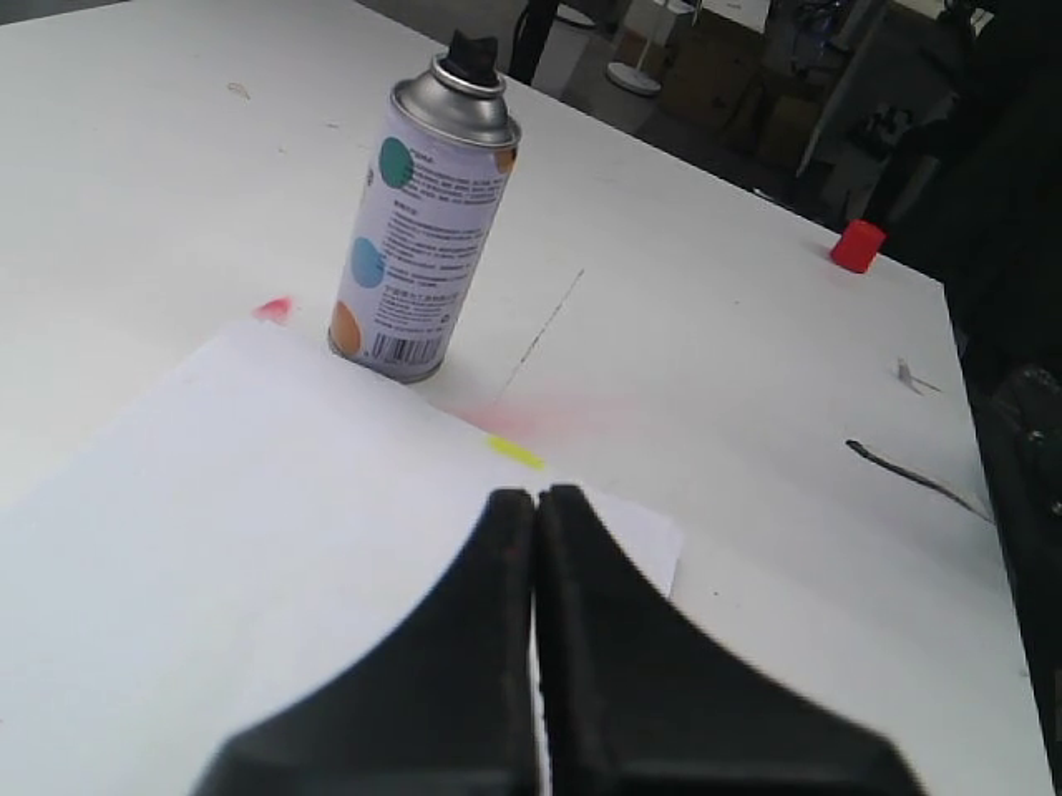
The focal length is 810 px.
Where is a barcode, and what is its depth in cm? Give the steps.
Position in the image: (395, 349)
Edge pixels: (372, 347), (437, 351)
Size in the image = √((437 - 372)² + (351 - 347)²) = 65 px
Real size ≈ 3.1 cm
Depth = focal length × real size / size in the image = 810 × 3.1 / 65 = 38.6 cm
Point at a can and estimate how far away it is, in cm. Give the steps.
Position in the image: (418, 232)
Edge pixels: (382, 373), (478, 37)
Size in the image = √((478 - 382)² + (373 - 37)²) = 349 px
Real size ≈ 15.9 cm
Depth = focal length × real size / size in the image = 810 × 15.9 / 349 = 36.9 cm
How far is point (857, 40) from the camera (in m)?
3.582
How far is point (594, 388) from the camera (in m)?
0.458
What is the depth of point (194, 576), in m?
0.279
